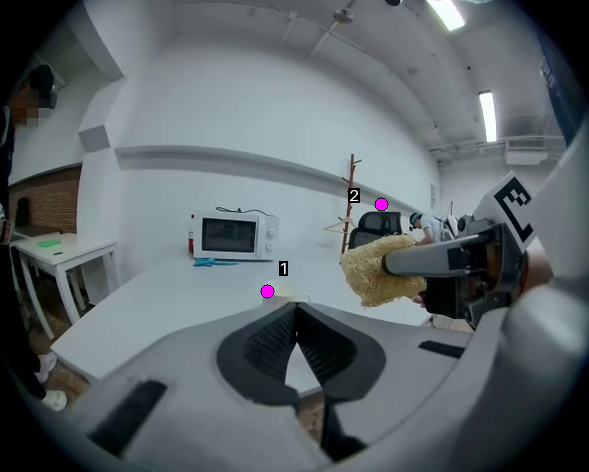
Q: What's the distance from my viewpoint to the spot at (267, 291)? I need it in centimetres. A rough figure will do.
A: Around 28 centimeters.
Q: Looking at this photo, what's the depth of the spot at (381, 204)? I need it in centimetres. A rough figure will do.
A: Around 166 centimeters.
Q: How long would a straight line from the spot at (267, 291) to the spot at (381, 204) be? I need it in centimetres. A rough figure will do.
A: Around 192 centimeters.
